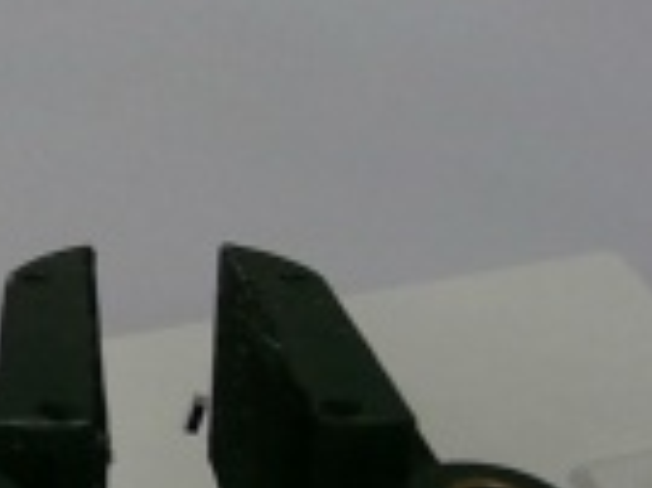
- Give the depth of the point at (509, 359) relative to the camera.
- 18.3cm.
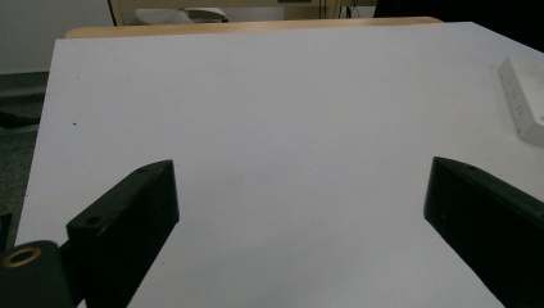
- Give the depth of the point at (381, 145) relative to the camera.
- 26.5cm.
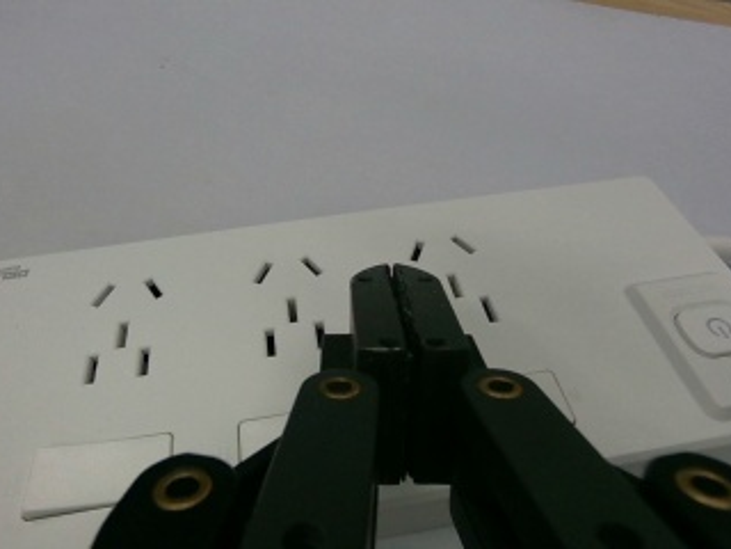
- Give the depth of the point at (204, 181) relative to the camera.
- 19.9cm.
